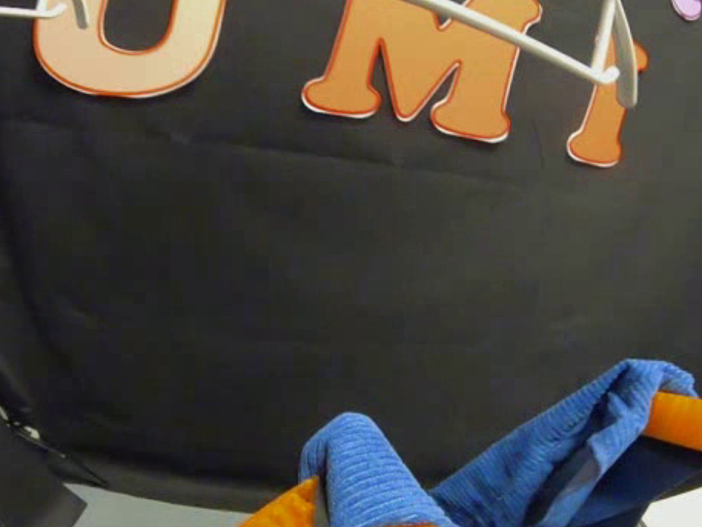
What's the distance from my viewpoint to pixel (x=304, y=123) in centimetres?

approximately 66.5 cm

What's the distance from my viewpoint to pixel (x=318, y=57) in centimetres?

approximately 62.0 cm

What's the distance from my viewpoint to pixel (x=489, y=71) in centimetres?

approximately 67.7 cm

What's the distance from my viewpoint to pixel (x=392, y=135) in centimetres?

approximately 70.0 cm

